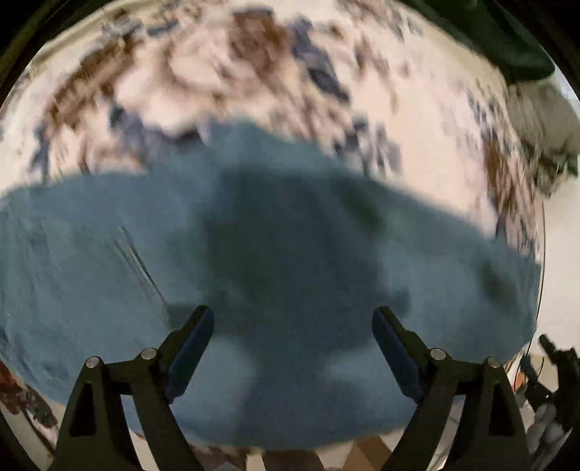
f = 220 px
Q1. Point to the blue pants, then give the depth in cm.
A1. [109, 254], 14.5 cm

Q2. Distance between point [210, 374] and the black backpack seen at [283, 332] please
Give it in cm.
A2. I don't see a black backpack.

